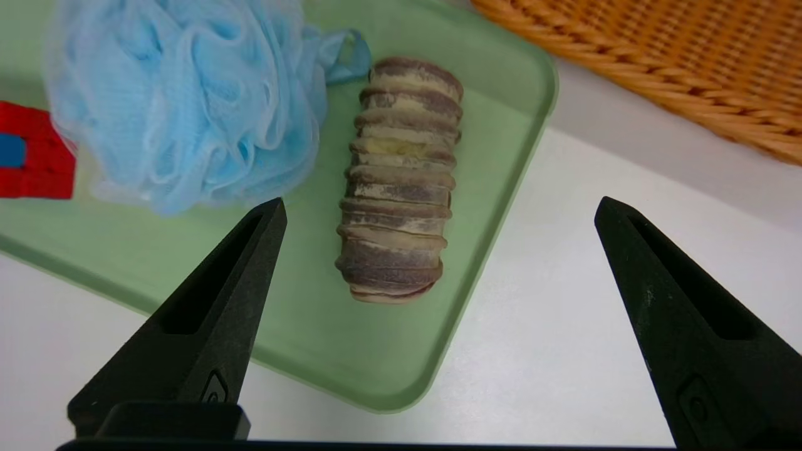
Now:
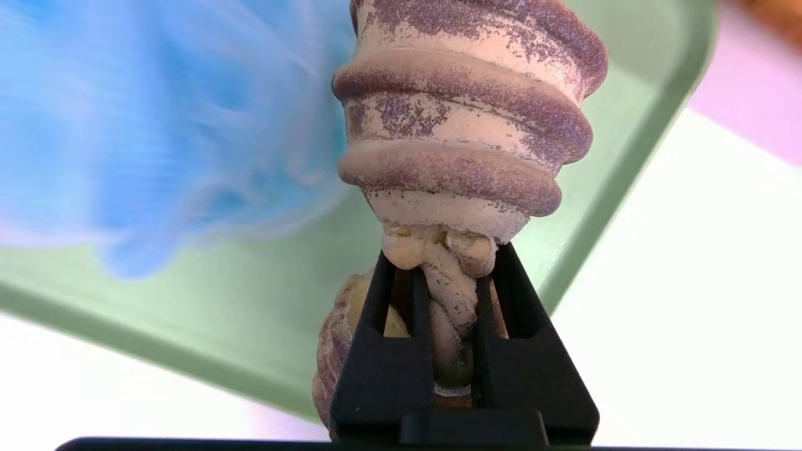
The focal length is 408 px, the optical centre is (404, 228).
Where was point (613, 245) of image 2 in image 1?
[521, 232]
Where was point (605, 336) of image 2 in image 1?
[526, 309]
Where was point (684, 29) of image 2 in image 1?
[543, 78]
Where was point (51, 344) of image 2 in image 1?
[101, 315]
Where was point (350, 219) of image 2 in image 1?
[322, 214]
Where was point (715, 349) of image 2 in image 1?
[622, 321]
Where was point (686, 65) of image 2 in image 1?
[549, 101]
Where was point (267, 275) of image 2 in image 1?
hidden
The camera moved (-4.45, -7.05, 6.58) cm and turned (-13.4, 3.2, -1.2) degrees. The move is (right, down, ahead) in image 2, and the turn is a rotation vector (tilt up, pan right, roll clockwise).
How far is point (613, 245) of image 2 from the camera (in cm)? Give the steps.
Match in image 1: (521, 232)
Lens distortion: small
Corrected for the turn = (521, 232) rotated by (13.4, -3.2, 1.2) degrees = (500, 138)
Disparity in x = 500 - 613 = -113 px
Pixels from centre = 500 - 404 = 96 px
Depth = (focal length × move right - pixels from centre × move ahead) / disparity = (408 × (-4.45) - 96 × 6.58) / (-113) = (-1815.6 - 631.68) / (-113) = -2447.28 / (-113) = 21.7 cm
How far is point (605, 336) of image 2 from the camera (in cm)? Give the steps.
Match in image 1: (526, 309)
Lens distortion: small
Corrected for the turn = (526, 309) rotated by (13.4, -3.2, 1.2) degrees = (499, 214)
Disparity in y = 214 - 336 = -122 px
Pixels from centre = 214 - 228 = -14 px
Depth = (focal length × move down - pixels from centre × move ahead) / disparity = (408 × (-7.05) - (-14) × 6.58) / (-122) = (-2876.4 - (-92.12)) / (-122) = -2784.28 / (-122) = 22.8 cm
